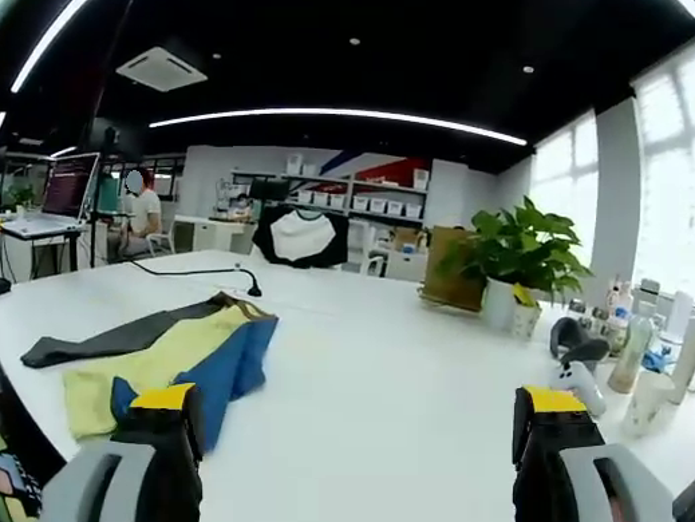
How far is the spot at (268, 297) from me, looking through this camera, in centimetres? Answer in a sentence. I'd estimate 69.3 centimeters.
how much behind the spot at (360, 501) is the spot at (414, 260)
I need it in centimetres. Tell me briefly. About 282.5 centimeters further away.
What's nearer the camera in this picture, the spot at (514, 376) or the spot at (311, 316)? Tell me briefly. The spot at (514, 376), by the look of it.
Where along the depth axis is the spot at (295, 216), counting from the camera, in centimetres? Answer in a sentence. The spot at (295, 216) sits about 138.8 centimeters away.
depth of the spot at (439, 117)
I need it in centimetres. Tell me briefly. Around 357.3 centimeters.
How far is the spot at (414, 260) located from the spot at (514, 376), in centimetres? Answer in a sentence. I'd say 263.3 centimeters.
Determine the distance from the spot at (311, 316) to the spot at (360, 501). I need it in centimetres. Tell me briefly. 45.9 centimeters
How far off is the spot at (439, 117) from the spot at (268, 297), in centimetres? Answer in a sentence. It comes to 392.8 centimeters.
